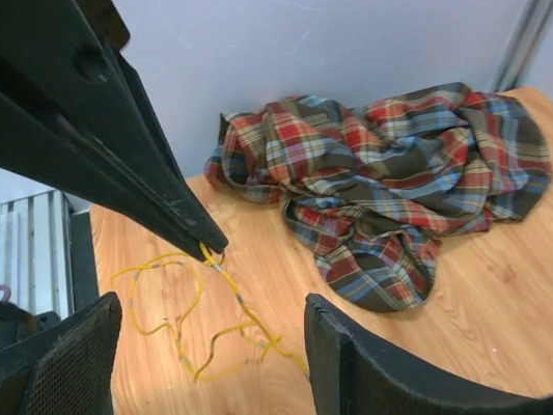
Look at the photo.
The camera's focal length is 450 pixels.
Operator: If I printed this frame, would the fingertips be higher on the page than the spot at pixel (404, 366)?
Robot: yes
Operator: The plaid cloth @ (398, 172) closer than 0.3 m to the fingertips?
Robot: no
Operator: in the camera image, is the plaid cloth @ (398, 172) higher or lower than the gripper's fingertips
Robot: higher
